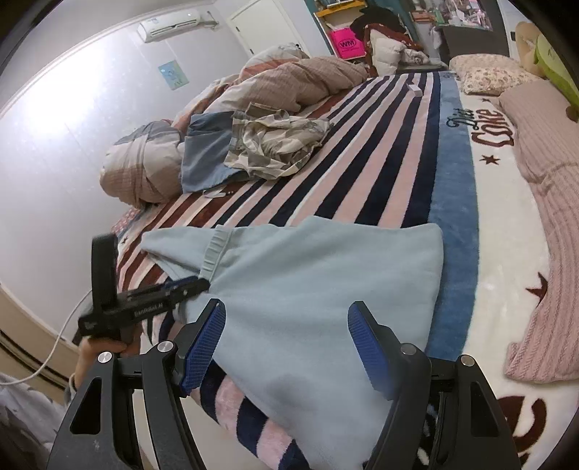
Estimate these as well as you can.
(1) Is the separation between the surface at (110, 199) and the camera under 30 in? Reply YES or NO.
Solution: NO
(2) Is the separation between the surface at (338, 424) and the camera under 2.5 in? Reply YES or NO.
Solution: NO
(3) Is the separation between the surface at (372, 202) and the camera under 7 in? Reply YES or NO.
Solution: NO
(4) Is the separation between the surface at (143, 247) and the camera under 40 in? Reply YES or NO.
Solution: YES
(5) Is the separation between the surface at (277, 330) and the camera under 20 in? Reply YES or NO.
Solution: YES
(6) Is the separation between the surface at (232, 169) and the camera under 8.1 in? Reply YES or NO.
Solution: NO
